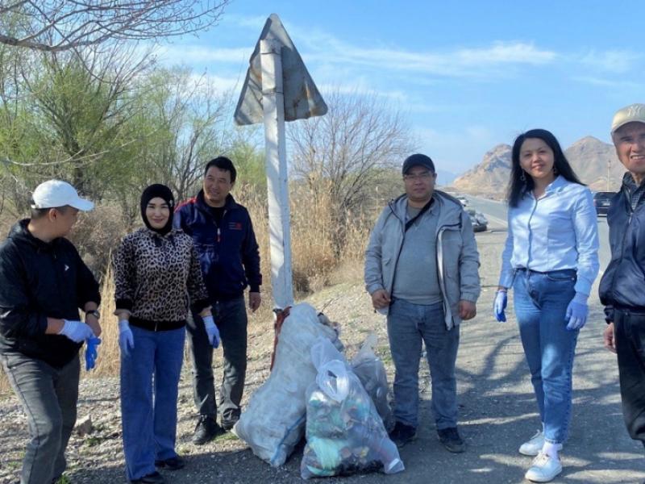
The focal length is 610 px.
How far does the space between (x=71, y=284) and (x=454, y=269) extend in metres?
2.35

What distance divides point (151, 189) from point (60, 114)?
12.8 meters

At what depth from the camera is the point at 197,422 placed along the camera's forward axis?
4.64m

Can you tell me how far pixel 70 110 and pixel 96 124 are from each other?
2.29 ft

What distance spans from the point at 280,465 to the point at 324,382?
0.63 metres

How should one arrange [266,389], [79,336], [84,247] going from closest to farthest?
[79,336] < [266,389] < [84,247]

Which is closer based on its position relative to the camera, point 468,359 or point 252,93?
point 252,93

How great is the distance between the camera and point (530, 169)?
3.74m

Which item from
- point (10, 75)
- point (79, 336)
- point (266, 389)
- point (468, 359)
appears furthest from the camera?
point (10, 75)

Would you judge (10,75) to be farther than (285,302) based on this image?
Yes

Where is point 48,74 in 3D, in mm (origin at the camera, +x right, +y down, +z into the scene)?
(-6393, -3907, 14188)

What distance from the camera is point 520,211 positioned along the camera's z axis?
3846 mm

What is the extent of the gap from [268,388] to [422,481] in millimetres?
1114

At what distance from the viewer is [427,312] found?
4.02m

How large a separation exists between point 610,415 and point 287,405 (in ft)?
8.09

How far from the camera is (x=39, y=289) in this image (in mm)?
3236

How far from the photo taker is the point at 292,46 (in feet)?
13.8

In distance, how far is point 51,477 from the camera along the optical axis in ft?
10.7

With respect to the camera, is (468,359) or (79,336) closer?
(79,336)

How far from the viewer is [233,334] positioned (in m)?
4.48

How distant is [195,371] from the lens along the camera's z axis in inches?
171

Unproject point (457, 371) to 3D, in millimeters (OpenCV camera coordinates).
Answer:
(1303, 1248, 5859)

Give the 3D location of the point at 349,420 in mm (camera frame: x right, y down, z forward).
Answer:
(159, 1050, 3570)
